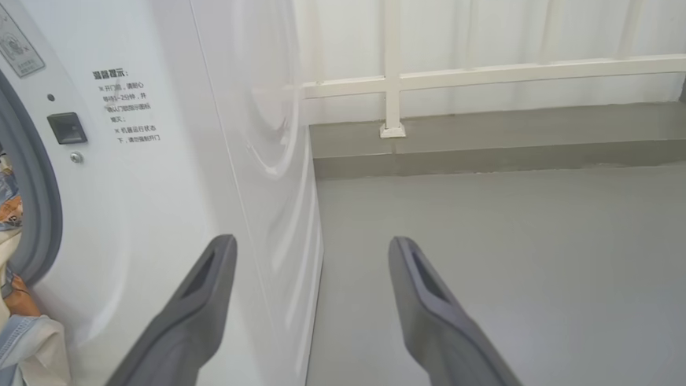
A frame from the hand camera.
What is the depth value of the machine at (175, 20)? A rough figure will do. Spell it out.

Eight inches

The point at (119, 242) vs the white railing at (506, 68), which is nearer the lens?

The point at (119, 242)

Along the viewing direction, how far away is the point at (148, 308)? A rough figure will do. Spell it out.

Twelve inches

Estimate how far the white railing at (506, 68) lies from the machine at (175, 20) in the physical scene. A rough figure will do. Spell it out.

Thirty-six inches

